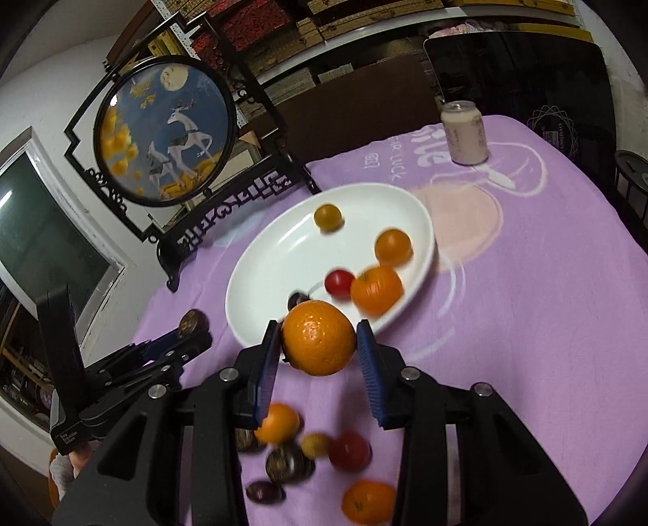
**Question:** If I'm looking through this camera, how far away is the spot at column 413, row 445?
**Answer:** 4.4 centimetres

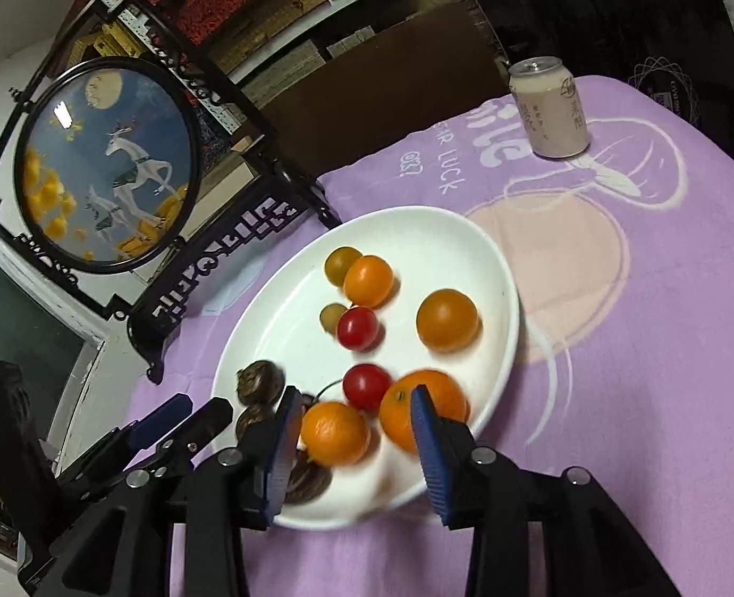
**Question:** If I'm looking through this camera, how far away is the spot at column 137, row 309?
**Answer:** 43.6 centimetres

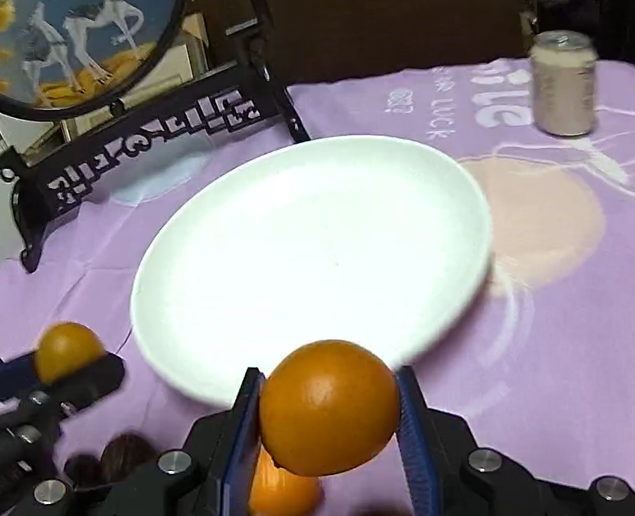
**Question:** If I'm looking through this camera, how far away is the spot at column 215, row 316?
**Answer:** 30.2 centimetres

